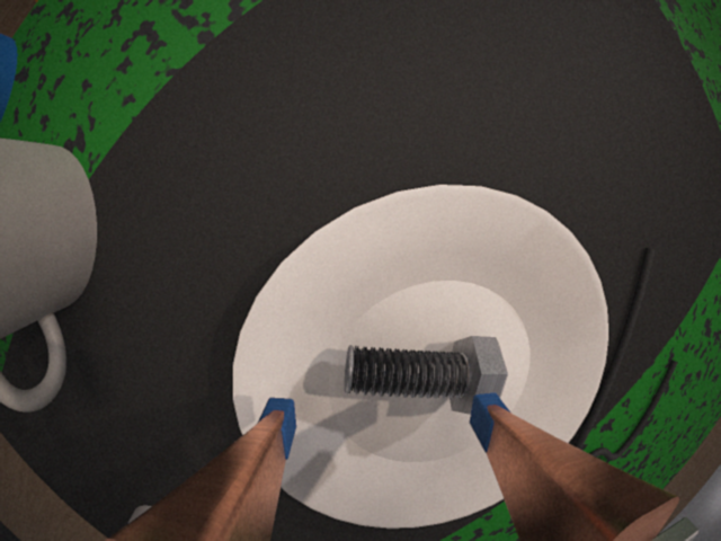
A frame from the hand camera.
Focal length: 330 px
The mug @ (42,251) is how far from the camera?
I'd say 0.087m.

What distance is the bolt @ (429,372) from the camera at?
0.118m from the camera.

The bolt @ (429,372) is how far from the mug @ (42,251)?
Somewhere around 0.161m.

How far is the plate @ (419,300) from where the picture was taken?
That's 0.136m.

